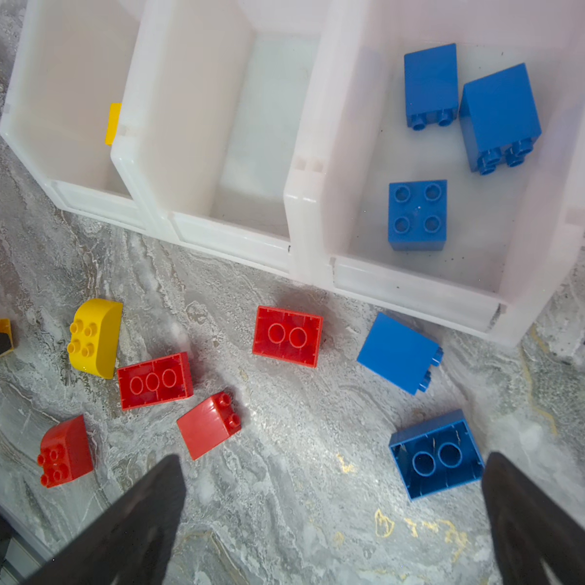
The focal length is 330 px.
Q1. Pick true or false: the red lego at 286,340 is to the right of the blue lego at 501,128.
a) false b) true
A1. a

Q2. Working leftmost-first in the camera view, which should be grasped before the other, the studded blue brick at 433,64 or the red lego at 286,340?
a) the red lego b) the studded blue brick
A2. a

